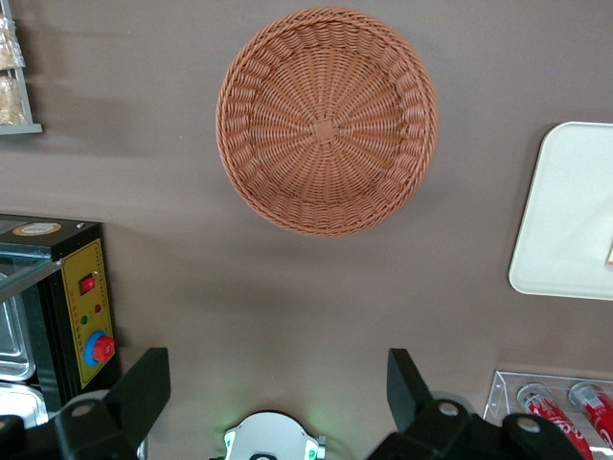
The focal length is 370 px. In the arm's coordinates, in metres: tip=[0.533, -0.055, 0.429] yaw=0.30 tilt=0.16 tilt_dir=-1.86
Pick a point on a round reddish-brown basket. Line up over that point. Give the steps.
Round reddish-brown basket: at (327, 105)
Going straight down, the gripper lands at: (323, 187)
Gap right in the picture: about 0.005 m
Gap up in the picture: about 0.116 m
Picture right, in the arm's axes = (cos(yaw), sin(yaw)) = (cos(0.30), sin(0.30)) = (0.955, 0.296)
Picture up, in the arm's axes = (-sin(yaw), cos(yaw)) = (-0.296, 0.955)
Move = gap right * picture right + gap up * picture up = 0.005 * (0.955, 0.296) + 0.116 * (-0.296, 0.955) = (-0.030, 0.112) m
Goal = tip + move = (0.533, -0.055) + (-0.030, 0.112) = (0.503, 0.057) m
Length of the move = sqrt((-0.030)^2 + 0.112^2) = 0.116 m
Lined up to begin with (within 0.02 m)? 0.116 >= 0.02, so no
